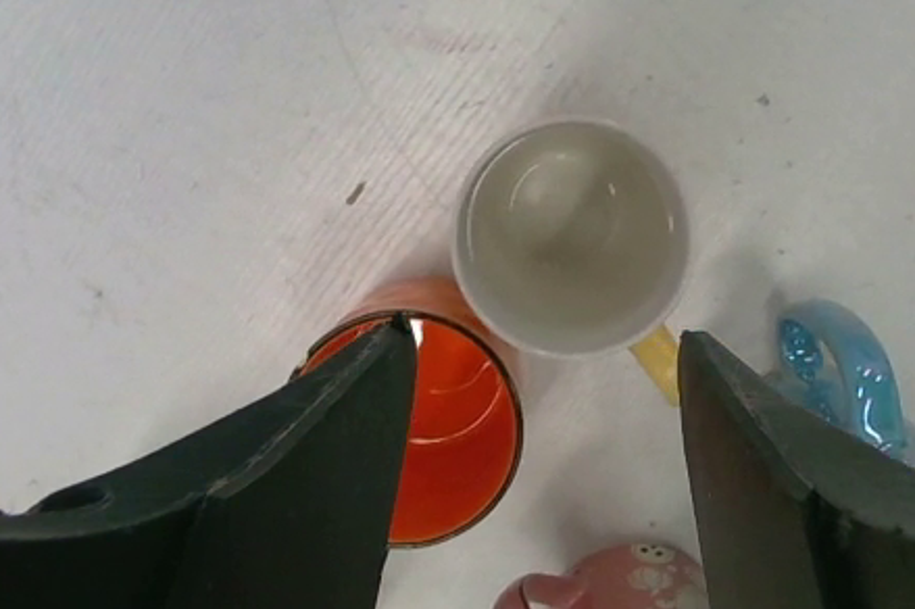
**Suppose a toss meant for the yellow handle at x=659, y=351 hit the orange mug at x=463, y=439 instead. Did it go wide to the left or right of the target, as seen by the camera?**
Left.

**Viewed in portrait after an anticlockwise quarter-turn, does the yellow handle at x=659, y=351 lie toward the bottom or top?**
Top.

**Which edge of the image, right or left, is the orange mug at x=463, y=439 closer to than the gripper is?**
Left.

